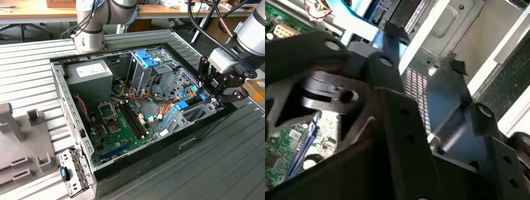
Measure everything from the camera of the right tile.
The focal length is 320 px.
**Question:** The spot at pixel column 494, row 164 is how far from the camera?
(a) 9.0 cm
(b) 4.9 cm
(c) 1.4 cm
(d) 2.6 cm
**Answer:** (a) 9.0 cm

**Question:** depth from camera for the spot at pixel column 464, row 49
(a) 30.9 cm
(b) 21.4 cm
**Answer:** (a) 30.9 cm

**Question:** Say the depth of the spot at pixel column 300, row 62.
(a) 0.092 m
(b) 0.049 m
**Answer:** (a) 0.092 m

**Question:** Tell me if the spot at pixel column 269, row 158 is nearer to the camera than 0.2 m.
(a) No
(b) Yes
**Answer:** (a) No

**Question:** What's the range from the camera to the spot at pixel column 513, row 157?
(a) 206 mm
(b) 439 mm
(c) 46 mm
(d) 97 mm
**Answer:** (d) 97 mm

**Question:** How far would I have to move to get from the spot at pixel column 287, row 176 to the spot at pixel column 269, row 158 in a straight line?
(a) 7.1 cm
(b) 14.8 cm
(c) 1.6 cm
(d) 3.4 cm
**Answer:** (d) 3.4 cm

